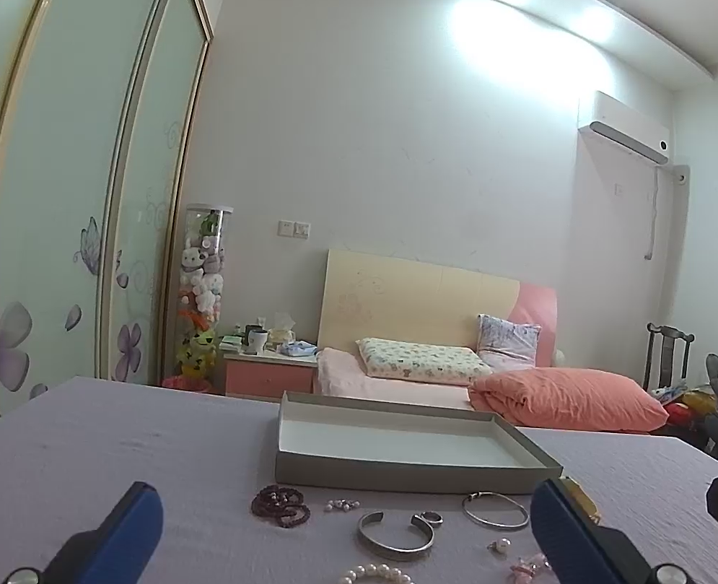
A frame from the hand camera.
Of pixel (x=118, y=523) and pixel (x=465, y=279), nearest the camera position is pixel (x=118, y=523).
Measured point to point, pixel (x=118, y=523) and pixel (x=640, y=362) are 12.0ft apart.
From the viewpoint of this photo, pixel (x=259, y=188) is 7.9ft away.
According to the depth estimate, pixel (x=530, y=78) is 8.7ft from the camera.
